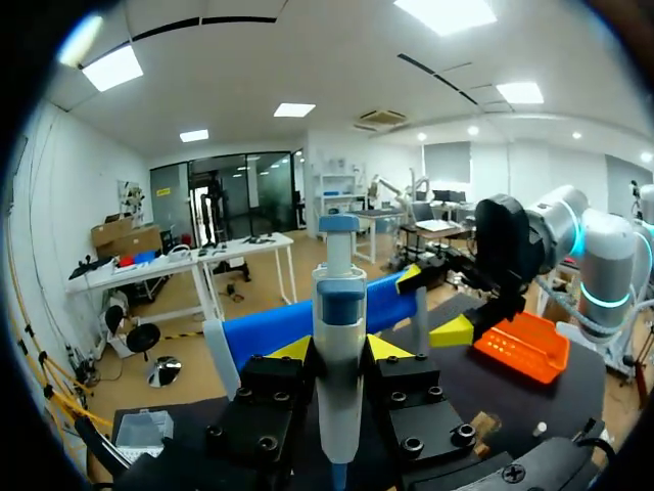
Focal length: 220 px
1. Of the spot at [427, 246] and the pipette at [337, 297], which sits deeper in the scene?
It's the spot at [427, 246].
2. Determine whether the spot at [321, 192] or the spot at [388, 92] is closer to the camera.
The spot at [388, 92] is closer to the camera.
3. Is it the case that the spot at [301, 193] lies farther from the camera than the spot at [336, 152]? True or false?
True
